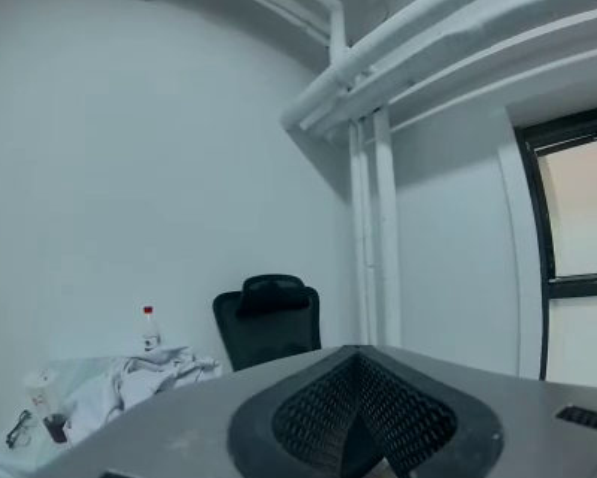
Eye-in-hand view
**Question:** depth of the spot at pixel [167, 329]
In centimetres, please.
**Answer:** Looks like 88.2 cm.

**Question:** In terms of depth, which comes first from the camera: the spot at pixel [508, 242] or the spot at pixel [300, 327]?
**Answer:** The spot at pixel [508, 242], by the look of it.

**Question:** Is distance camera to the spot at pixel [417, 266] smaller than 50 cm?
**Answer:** No

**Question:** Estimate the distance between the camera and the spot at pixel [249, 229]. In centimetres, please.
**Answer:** The spot at pixel [249, 229] sits about 114.2 cm away.

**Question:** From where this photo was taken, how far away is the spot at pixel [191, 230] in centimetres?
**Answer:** About 99.2 cm.

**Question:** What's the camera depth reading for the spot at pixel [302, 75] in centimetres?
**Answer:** Roughly 143.3 cm.

